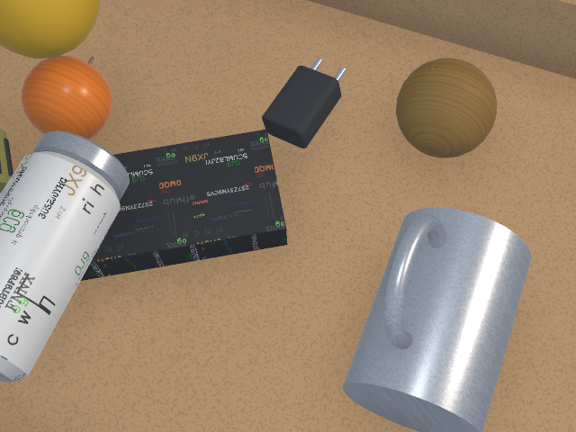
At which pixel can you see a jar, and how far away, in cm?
(26,258), 41.6 cm

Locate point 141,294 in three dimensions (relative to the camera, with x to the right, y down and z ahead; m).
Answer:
(-0.096, 0.051, 0.504)

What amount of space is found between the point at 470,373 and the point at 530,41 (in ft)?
0.872

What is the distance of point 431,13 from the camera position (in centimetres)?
56.4

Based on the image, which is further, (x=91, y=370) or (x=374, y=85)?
(x=374, y=85)

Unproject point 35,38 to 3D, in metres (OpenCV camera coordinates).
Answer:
(-0.159, -0.112, 0.485)

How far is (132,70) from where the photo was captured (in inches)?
22.81

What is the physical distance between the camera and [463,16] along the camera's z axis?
0.554 meters

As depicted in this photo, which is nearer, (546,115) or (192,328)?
(192,328)

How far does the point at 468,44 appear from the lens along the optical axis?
0.578 metres

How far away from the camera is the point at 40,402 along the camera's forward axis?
0.475m

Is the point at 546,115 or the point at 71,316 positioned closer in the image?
the point at 71,316

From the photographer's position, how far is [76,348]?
1.606 feet

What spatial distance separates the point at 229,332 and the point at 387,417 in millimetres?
111

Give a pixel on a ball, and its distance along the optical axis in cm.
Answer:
(446, 107), 48.7 cm

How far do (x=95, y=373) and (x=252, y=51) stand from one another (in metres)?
0.263

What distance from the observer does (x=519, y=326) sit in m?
0.489

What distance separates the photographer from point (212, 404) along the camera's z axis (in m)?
0.472

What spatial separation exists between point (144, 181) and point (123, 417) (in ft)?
0.493
